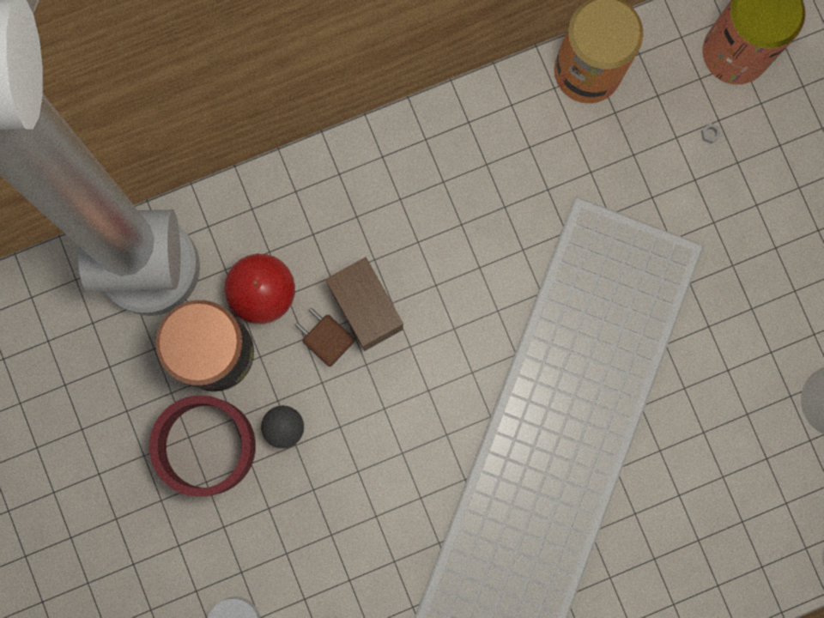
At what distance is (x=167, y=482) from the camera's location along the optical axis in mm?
1212

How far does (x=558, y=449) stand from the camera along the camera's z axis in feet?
4.100

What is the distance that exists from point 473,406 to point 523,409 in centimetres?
4.8

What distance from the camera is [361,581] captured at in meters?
1.251

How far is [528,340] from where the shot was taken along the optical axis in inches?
49.77

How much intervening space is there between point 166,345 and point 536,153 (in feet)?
1.313

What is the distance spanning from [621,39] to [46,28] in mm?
1311

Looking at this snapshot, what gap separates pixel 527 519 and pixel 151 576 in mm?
350

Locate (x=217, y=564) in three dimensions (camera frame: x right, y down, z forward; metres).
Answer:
(-0.180, 0.236, 1.252)

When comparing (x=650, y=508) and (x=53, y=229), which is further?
(x=53, y=229)

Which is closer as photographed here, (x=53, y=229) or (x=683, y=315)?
(x=683, y=315)

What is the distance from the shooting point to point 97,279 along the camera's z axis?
1.157 m

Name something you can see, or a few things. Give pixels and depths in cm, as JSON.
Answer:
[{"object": "ball", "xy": [282, 427], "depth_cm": 122.7}, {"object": "block", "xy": [365, 304], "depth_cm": 122.4}]

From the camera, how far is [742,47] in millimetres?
1209

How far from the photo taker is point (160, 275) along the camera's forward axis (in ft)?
3.792

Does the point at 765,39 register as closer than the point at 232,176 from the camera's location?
Yes

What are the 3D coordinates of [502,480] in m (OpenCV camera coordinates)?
(0.083, 0.158, 1.249)

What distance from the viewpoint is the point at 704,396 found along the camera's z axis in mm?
1274
